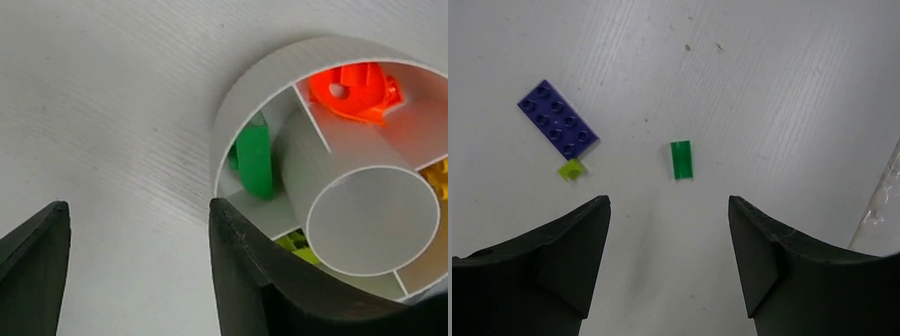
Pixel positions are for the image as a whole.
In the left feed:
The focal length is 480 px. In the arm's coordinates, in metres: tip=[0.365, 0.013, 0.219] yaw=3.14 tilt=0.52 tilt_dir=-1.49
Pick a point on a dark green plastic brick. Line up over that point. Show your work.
Dark green plastic brick: at (253, 157)
Where the gripper would land: (161, 79)
Offset right in the picture ≈ 0.055 m
Offset up in the picture ≈ -0.034 m
Picture right, in the arm's axes = (cos(yaw), sin(yaw)) = (cos(3.14), sin(3.14)) = (-1.000, 0.002)
Picture up, in the arm's axes = (-sin(yaw), cos(yaw)) = (-0.002, -1.000)
Move = offset right * picture right + offset up * picture up = 0.055 * (-1.000, 0.002) + (-0.034) * (-0.002, -1.000) = (-0.055, 0.034) m
Goal = tip + move = (0.365, 0.013) + (-0.055, 0.034) = (0.310, 0.047) m
Length of the move = sqrt((-0.055)^2 + 0.034^2) = 0.065 m
Lined up already (within 0.02 m)? 0.065 >= 0.02, so no
